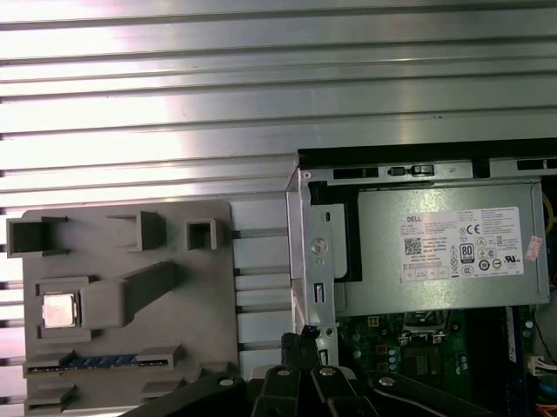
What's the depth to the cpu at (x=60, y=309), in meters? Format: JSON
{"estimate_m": 0.344}

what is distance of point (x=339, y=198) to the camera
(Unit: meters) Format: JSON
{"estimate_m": 0.202}

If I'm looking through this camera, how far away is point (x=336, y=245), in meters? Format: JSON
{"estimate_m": 0.200}

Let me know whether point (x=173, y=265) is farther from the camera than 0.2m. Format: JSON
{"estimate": true}

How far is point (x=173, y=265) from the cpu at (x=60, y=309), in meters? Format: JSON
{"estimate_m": 0.119}

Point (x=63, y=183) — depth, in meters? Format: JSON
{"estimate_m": 0.369}

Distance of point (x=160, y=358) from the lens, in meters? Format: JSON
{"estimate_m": 0.335}

